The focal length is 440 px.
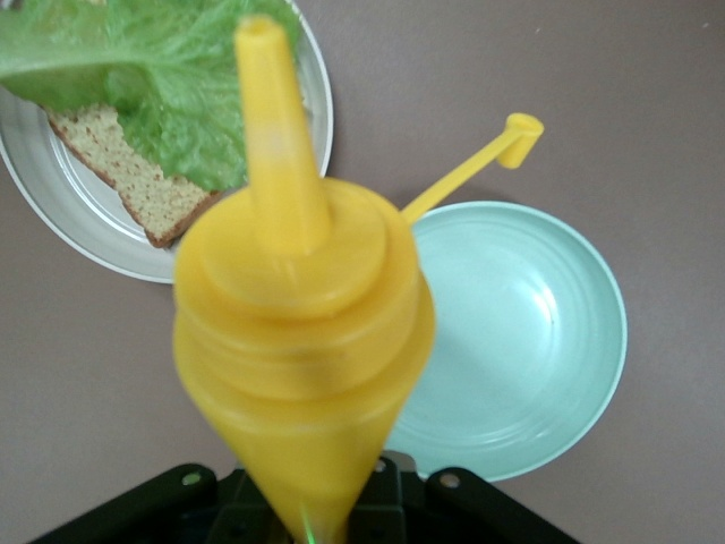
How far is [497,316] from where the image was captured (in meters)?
0.303

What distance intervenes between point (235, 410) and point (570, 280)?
0.886 ft

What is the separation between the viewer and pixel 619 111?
0.278 meters

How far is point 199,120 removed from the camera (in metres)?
0.240

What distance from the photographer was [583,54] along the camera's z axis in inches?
10.62

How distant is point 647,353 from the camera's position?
31.7cm

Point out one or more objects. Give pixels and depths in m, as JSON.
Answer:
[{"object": "yellow squeeze bottle", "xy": [299, 341], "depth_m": 0.073}]

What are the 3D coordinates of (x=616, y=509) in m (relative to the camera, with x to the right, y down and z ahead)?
(0.201, 0.189, 0.348)

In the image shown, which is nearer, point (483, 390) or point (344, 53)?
point (344, 53)

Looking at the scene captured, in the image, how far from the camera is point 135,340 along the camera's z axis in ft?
1.024

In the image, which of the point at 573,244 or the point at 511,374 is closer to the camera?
the point at 573,244

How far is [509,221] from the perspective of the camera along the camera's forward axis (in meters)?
0.279

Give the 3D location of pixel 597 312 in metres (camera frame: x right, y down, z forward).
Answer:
(0.155, 0.026, 0.292)

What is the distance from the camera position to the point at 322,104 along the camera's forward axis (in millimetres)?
252

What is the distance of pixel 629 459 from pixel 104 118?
1.428ft

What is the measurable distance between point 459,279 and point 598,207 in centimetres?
10.5

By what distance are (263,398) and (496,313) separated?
0.827 ft

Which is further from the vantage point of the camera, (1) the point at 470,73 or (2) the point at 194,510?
(1) the point at 470,73
